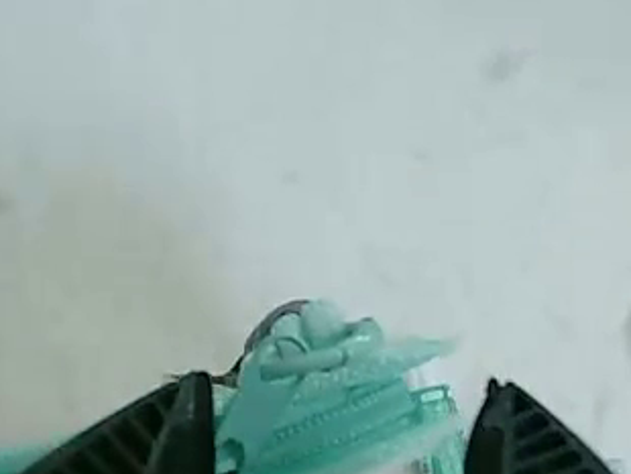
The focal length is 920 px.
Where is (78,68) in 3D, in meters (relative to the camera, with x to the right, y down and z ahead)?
(-0.099, -0.070, 0.377)

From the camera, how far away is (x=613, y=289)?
374 mm

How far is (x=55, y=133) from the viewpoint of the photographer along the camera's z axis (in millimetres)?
367

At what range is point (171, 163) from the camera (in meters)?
0.37

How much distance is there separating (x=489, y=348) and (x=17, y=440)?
182 millimetres

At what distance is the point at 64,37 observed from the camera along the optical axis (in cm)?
38.2

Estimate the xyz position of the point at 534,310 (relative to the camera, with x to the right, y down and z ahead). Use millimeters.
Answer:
(86, 29, 368)

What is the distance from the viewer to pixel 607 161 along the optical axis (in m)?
0.39

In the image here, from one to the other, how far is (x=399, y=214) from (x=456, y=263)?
0.03 m

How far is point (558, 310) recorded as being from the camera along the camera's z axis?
369 millimetres

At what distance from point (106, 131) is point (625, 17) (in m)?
0.23

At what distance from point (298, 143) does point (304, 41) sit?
0.05 metres

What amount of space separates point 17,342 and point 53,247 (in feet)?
0.13

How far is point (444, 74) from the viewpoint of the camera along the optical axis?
39.4cm

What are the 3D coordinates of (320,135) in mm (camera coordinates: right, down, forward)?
(2, -42, 378)

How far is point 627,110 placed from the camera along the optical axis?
40.0 centimetres

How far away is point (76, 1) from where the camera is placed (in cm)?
38.9
